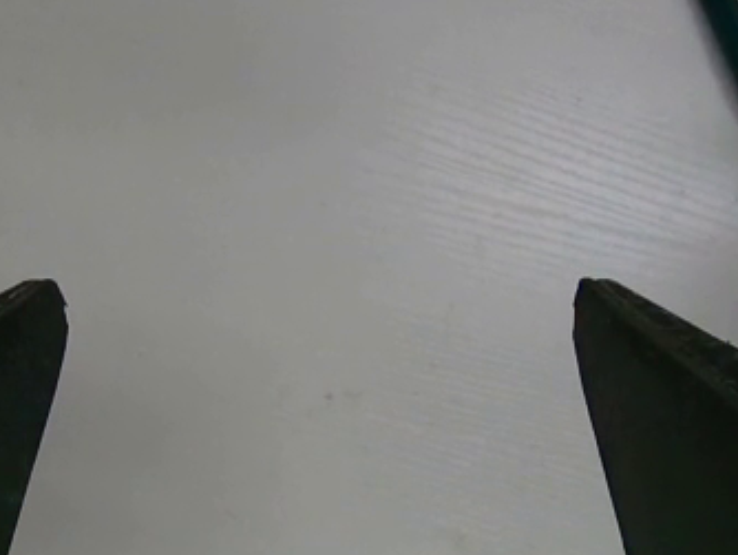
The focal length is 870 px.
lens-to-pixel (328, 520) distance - 0.329 metres
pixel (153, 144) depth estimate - 0.318 metres
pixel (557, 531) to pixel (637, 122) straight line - 0.162 metres
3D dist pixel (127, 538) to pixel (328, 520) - 0.073 metres
